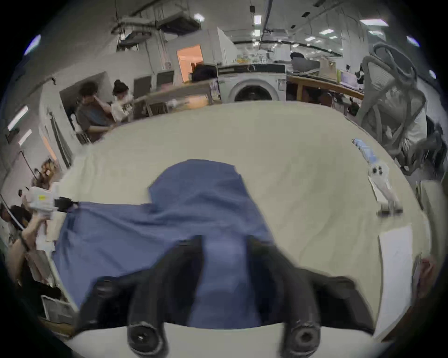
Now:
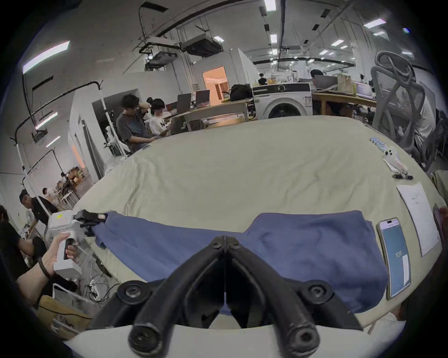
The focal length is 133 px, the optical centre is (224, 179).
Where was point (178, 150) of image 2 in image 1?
[120, 148]
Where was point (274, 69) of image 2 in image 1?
[255, 50]
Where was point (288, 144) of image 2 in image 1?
[234, 146]
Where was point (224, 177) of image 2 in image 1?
[137, 201]
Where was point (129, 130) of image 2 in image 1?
[88, 120]
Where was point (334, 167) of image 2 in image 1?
[290, 195]
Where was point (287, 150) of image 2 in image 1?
[228, 157]
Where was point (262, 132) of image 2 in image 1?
[212, 123]
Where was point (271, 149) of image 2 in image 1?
[207, 155]
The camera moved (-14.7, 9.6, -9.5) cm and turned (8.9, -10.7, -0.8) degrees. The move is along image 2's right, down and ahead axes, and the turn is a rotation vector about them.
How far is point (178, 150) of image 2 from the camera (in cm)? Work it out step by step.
Match in image 1: (120, 148)
Lens distortion: too large to triangulate
Estimated depth ≈ 72.2 cm
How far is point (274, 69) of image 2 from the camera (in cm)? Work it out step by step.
Match in image 1: (255, 50)
Lens distortion: too large to triangulate
Estimated depth ≈ 508.5 cm
